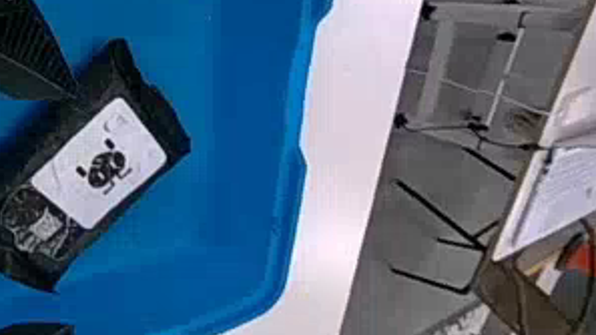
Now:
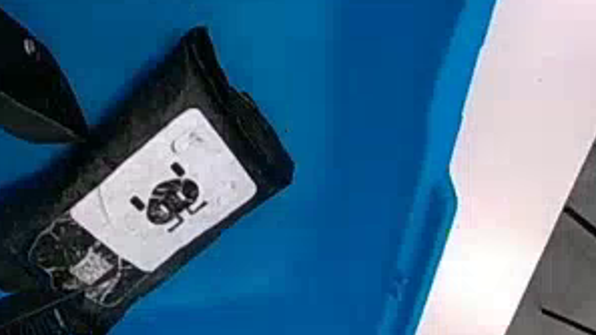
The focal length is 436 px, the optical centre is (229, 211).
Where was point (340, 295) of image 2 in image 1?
[236, 243]
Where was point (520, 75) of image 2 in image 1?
[340, 76]
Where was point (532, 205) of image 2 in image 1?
[360, 169]
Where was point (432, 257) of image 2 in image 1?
[295, 201]
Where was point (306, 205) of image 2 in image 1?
[204, 179]
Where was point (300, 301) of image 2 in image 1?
[206, 255]
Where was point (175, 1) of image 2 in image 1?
[102, 29]
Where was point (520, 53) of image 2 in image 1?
[338, 61]
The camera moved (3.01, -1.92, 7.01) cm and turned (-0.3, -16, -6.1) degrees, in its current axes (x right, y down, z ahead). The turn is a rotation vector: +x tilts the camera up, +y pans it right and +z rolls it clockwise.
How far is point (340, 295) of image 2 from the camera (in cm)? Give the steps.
Match in image 1: (236, 243)
Lens distortion: small
With the camera's turn undone = (236, 243) rotated by (0.3, 16, 6.1) degrees = (358, 249)
Shift in y = 249 - 295 = -46 px
Pixels from centre = 249 - 211 = 38 px
Depth = (focal length * move down - pixels from centre * move ahead) / shift = (436 * (-1.92) - 38 * 7.01) / (-46) = (-837.12 - 266.38) / (-46) = -1103.5 / (-46) = 24.0 cm
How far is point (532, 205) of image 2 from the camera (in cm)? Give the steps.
Match in image 1: (360, 169)
Lens distortion: small
With the camera's turn undone = (360, 169) rotated by (0.3, 16, 6.1) degrees = (514, 184)
Shift in y = 184 - 205 = -21 px
Pixels from centre = 184 - 211 = -27 px
Depth = (focal length * move down - pixels from centre * move ahead) / shift = (436 * (-1.92) - (-27) * 7.01) / (-21) = (-837.12 - (-189.27)) / (-21) = -647.85 / (-21) = 30.9 cm
